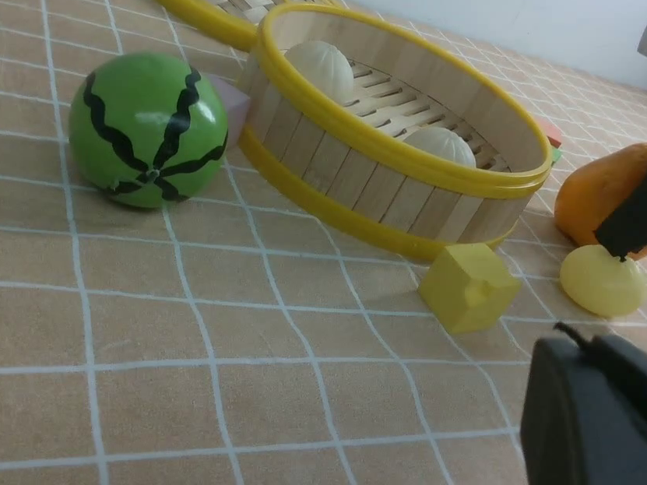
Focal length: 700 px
I need the width of the yellow bun seen at (602, 283). [m] Reply in plain English.
Probably around 0.039 metres.
Looking at this photo, what's the depth of the yellow bun seen at (602, 283), in m? Reply in plain English.
It's about 0.445 metres away.
